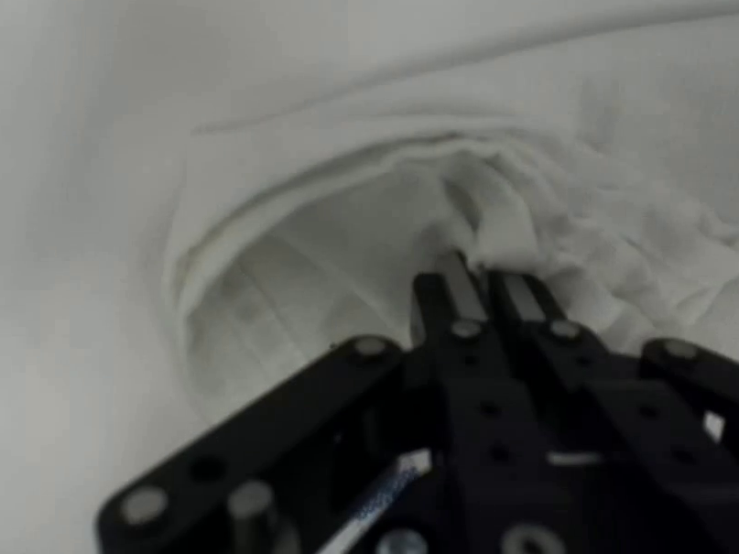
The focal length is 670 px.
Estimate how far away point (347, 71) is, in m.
0.181
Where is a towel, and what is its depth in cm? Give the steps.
Position in the image: (337, 190)
Endpoints: (163, 277), (677, 192)
Size in pixels = sqrt((677 - 163)^2 + (277 - 192)^2) = 521 px
Actual size: about 14.6 cm
Distance = focal length * actual size / size in pixels = 670 * 14.6 / 521 = 18.8 cm
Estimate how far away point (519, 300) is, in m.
0.147
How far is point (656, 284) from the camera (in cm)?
17.9
